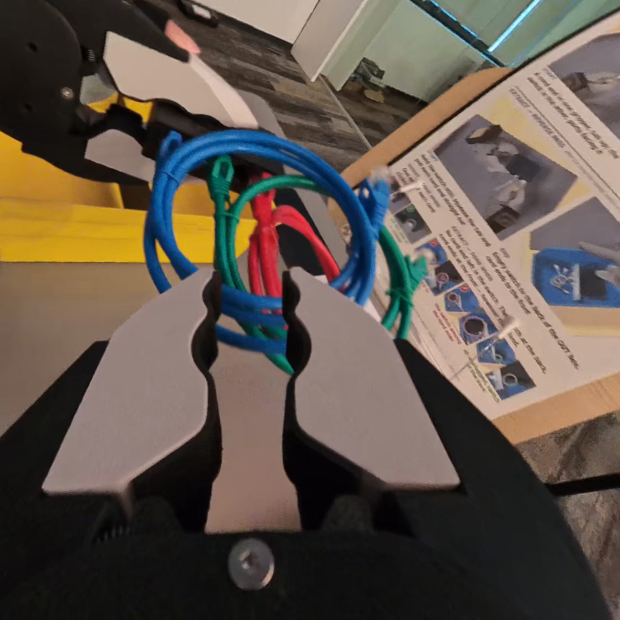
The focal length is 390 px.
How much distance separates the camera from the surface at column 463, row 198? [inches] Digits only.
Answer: 16.6
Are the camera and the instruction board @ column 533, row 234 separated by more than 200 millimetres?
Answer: Yes.
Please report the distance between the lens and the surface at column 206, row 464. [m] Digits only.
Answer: 0.072
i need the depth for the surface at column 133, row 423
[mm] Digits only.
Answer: 70
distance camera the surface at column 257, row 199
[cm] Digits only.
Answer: 21.5
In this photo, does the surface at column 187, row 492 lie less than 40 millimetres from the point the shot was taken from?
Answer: No.
